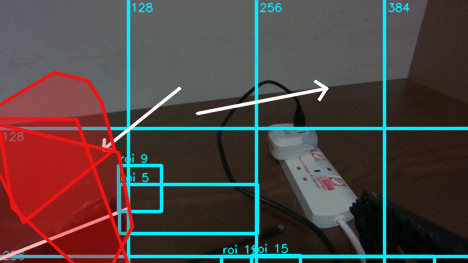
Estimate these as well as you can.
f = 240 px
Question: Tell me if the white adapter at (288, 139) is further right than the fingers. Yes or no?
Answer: Yes.

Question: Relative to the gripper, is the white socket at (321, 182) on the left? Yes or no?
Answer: No.

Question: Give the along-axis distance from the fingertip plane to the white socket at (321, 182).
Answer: Roughly 0.178 m.

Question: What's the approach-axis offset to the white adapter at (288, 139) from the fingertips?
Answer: Roughly 0.235 m.

